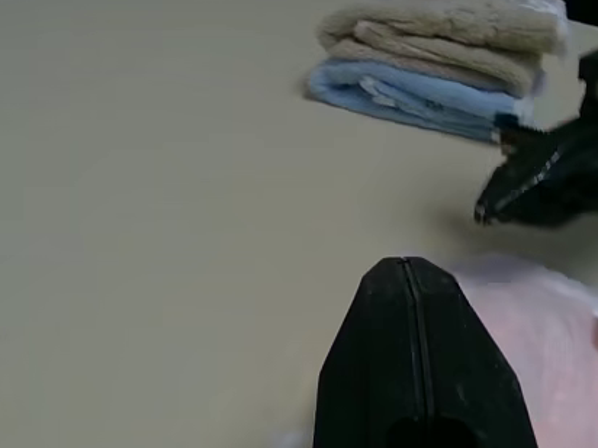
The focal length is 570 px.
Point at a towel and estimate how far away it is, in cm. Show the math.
Location: (372, 89)
Endpoints: (412, 125), (424, 76)
Apparent span = sqrt((424 - 412)**2 + (125 - 76)**2) = 50 px
True span ~ 3.9 cm
Distance = focal length * true span / apparent span = 570 * 3.9 / 50 = 44.5 cm
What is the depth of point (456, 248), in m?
0.318
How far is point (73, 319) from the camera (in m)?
0.254
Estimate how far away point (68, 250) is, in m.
0.291
